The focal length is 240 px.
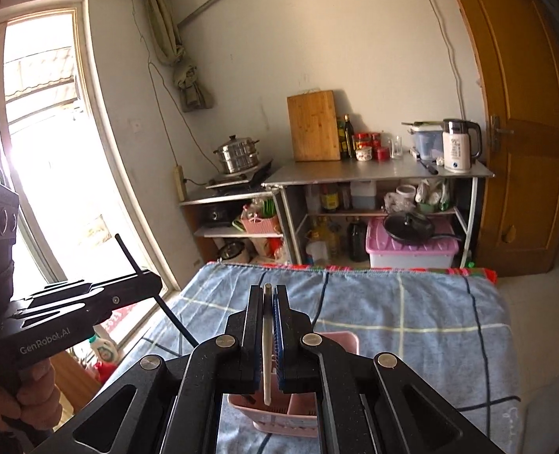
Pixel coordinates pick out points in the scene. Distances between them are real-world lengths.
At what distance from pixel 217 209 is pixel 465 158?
1.497 meters

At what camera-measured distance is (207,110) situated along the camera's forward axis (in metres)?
1.627

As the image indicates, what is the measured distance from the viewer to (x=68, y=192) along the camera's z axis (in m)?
2.402

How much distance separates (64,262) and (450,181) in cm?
420.4

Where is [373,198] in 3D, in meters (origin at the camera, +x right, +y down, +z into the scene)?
(0.574, -0.173, 1.392)

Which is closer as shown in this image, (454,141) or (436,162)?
(454,141)

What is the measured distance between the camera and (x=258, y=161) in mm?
1464

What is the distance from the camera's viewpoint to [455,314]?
0.344 meters

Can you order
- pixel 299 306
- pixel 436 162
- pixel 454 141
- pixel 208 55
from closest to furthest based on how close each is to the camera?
pixel 299 306 → pixel 454 141 → pixel 436 162 → pixel 208 55

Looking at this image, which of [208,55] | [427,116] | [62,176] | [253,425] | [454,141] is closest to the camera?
[253,425]

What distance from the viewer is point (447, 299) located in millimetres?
381

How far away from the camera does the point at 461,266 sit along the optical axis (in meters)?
1.055

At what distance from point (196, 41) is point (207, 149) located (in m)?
0.906

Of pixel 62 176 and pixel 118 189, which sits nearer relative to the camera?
pixel 118 189

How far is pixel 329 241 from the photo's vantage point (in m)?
1.604

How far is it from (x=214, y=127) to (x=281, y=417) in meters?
1.835

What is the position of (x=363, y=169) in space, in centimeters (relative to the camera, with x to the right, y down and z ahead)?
(43.6, -30.1, 117.8)

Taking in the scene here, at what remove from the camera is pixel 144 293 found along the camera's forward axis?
5.64 inches

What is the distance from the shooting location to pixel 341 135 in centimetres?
137.1

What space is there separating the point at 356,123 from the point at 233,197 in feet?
2.858

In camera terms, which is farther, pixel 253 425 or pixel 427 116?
pixel 427 116

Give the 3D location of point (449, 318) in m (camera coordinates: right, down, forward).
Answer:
(0.319, 0.166, 0.343)

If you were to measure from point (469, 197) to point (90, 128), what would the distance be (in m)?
2.234
